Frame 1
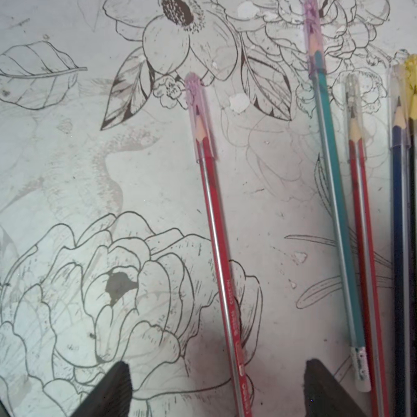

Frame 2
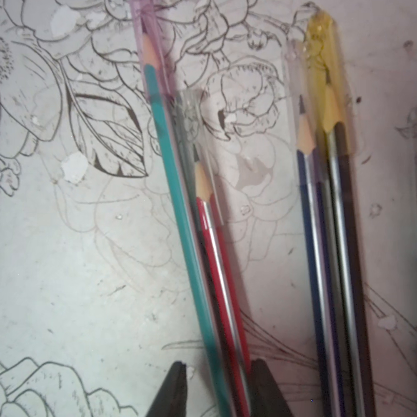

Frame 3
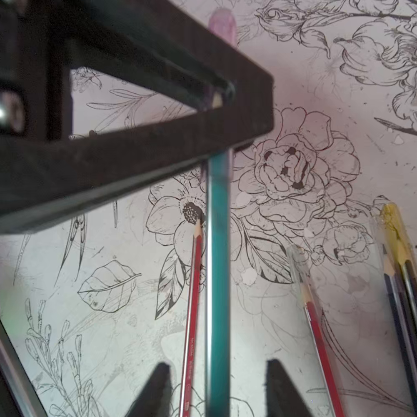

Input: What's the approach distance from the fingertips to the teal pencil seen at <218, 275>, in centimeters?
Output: 1.6
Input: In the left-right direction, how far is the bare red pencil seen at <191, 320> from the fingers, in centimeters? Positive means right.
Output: -1.9
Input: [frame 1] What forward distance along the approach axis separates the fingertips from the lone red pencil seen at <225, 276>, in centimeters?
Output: 5.5
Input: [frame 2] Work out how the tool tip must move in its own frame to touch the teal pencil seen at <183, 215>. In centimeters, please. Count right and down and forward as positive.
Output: -1.3, -4.3, +3.0
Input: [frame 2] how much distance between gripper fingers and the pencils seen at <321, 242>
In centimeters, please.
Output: 5.6
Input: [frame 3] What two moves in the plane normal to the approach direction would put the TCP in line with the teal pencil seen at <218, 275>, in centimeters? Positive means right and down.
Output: +0.0, -2.8
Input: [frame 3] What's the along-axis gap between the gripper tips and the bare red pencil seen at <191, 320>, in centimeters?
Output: 9.0
